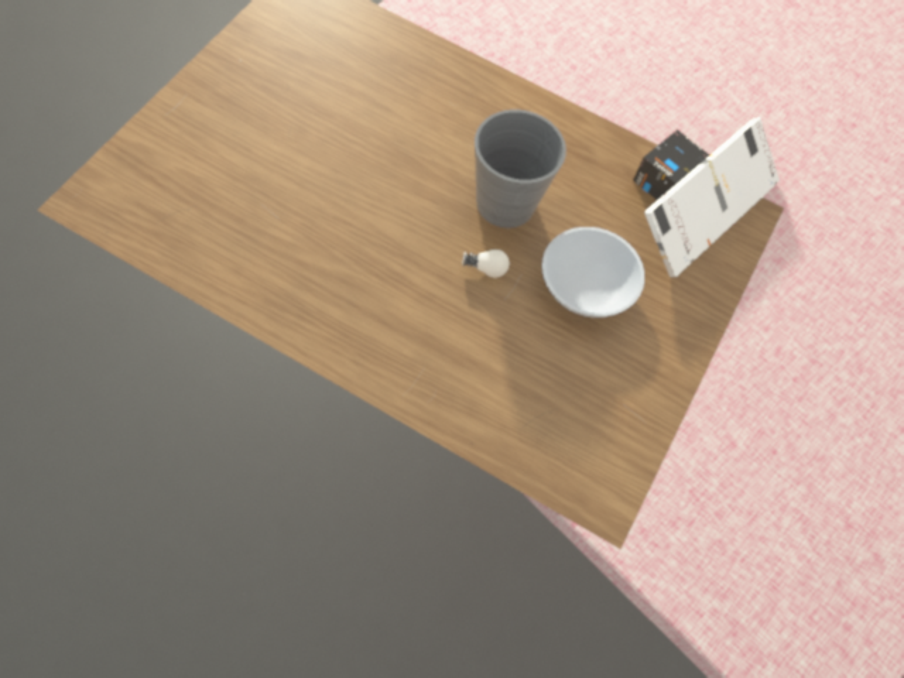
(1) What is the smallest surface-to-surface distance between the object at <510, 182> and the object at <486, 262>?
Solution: approx. 1.4 inches
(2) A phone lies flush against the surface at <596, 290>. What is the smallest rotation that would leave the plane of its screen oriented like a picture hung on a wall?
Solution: approx. 90°
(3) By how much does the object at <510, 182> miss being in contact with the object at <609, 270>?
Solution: approx. 1.4 inches
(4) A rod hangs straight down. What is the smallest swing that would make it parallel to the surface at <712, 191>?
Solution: approx. 46°
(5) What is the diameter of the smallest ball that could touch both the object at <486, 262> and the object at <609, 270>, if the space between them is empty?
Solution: approx. 1.2 inches
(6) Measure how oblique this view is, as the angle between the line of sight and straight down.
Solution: approx. 27°
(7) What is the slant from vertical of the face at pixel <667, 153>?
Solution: approx. 90°
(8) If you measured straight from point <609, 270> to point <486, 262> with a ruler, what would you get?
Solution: approx. 4.8 inches
